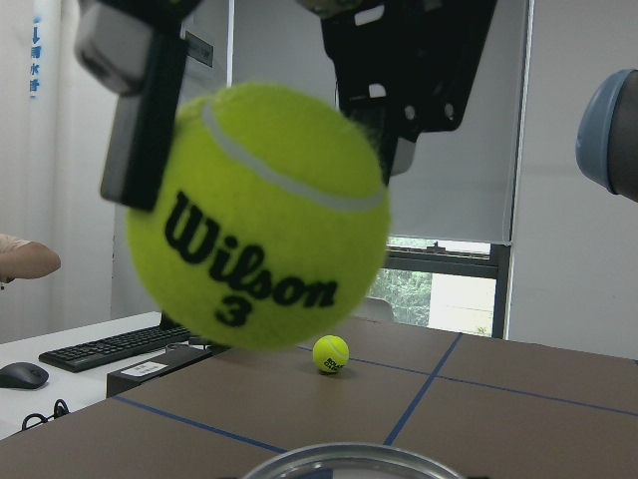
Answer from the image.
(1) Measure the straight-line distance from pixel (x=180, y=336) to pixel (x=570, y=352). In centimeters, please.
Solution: 101.7 cm
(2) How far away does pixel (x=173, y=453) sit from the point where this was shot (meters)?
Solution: 0.540 m
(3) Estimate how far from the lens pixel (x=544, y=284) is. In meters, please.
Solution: 2.166 m
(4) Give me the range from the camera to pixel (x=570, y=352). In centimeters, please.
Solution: 110.4 cm
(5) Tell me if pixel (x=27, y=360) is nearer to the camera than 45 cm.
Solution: no
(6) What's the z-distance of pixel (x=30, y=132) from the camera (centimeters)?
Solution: 210.2 cm
